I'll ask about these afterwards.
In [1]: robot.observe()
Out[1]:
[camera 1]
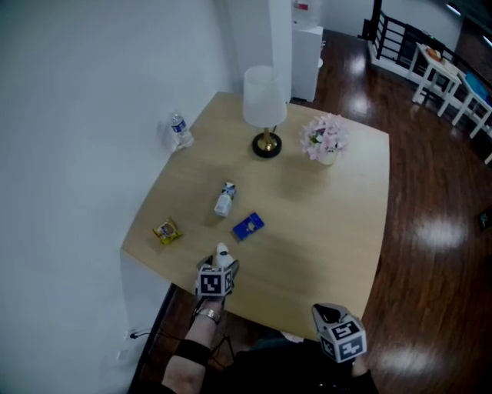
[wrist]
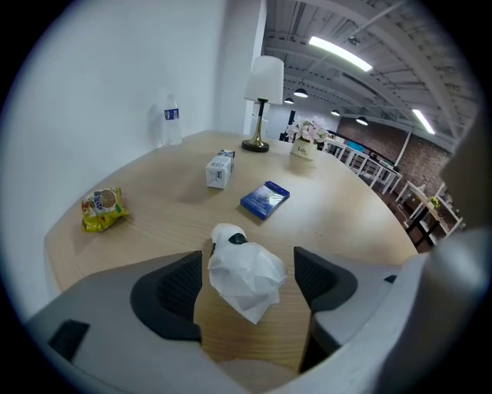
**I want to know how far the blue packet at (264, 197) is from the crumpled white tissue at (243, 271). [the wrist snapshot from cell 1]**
163 mm

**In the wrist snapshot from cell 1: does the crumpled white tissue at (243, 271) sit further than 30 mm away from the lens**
Yes

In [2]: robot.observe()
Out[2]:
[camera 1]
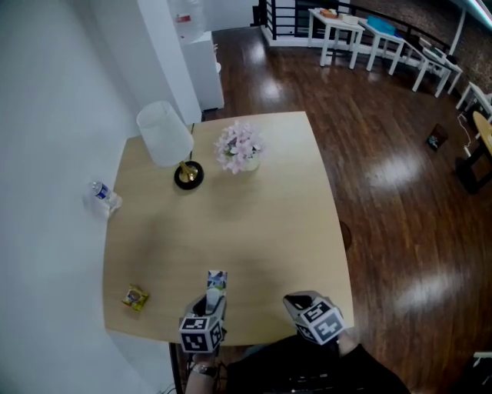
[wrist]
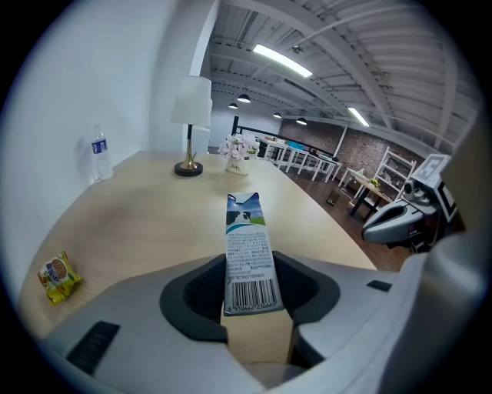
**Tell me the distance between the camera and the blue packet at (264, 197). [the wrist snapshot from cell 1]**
223 mm

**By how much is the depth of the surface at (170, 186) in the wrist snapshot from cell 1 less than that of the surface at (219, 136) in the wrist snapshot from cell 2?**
4585 mm

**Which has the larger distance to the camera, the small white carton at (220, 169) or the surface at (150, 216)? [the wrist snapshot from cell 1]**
The small white carton at (220, 169)

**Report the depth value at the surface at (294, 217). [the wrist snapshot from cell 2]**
383 mm

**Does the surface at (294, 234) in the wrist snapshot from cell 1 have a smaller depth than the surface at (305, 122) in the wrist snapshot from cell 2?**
Yes

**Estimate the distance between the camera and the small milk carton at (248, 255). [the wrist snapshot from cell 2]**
98 mm

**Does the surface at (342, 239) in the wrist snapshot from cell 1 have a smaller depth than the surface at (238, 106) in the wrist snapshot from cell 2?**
Yes

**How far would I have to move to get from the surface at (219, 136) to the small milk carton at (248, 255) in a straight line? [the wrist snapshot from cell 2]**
5554 mm

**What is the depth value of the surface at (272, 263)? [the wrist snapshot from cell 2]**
95 mm

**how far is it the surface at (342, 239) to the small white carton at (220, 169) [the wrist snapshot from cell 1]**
270 mm

